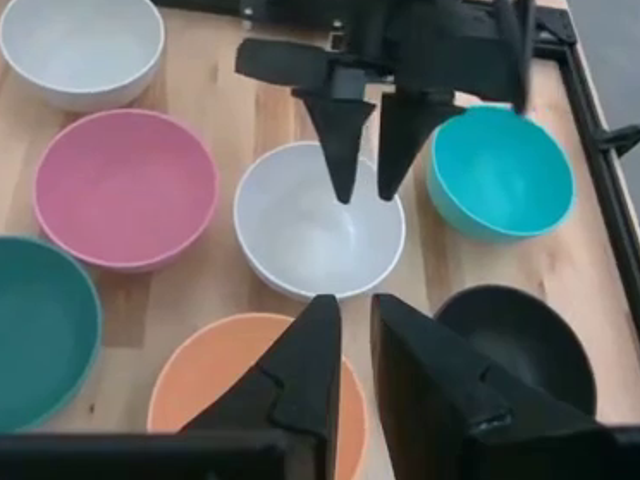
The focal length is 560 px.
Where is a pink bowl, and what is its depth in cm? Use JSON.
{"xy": [128, 171], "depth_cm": 53.0}
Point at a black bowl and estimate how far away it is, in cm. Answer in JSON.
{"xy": [506, 320], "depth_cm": 50.2}
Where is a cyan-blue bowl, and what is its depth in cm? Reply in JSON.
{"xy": [501, 190], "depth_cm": 59.9}
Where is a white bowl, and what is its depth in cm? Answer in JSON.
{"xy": [81, 24], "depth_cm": 57.7}
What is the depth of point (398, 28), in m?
0.314
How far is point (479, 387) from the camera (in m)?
0.067
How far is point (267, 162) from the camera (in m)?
0.500
